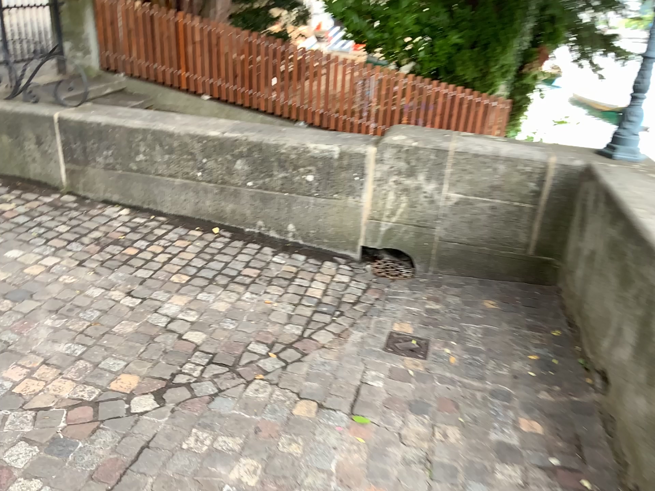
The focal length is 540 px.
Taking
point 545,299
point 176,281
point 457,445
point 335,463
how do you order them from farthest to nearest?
point 545,299, point 176,281, point 457,445, point 335,463

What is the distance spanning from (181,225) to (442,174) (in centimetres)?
172

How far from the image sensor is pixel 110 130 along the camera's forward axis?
3.61 meters

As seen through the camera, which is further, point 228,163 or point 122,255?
point 228,163

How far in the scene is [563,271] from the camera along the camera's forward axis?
3.13m

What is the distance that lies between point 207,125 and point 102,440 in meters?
2.34

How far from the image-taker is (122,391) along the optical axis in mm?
2080

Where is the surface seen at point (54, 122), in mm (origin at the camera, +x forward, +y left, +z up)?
(3664, 1813, 832)

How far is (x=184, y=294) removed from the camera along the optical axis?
2.82 meters

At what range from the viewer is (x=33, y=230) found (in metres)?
3.23

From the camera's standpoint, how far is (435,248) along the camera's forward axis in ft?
11.2

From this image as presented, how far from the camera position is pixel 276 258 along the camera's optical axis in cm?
336

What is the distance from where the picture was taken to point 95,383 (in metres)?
2.10

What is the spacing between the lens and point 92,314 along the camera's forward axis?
2531 millimetres

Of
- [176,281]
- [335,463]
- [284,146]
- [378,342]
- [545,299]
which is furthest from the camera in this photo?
[284,146]

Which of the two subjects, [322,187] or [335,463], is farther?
[322,187]

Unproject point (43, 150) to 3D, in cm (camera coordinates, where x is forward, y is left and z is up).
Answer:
(375, 193, 66)

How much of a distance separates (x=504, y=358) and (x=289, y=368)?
3.32 feet

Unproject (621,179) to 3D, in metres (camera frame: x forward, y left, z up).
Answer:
(2.66, -1.47, 0.33)

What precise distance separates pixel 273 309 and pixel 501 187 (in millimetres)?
1511

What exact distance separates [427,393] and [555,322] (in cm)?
106

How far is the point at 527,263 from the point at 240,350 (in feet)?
6.18

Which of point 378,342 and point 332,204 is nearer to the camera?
point 378,342
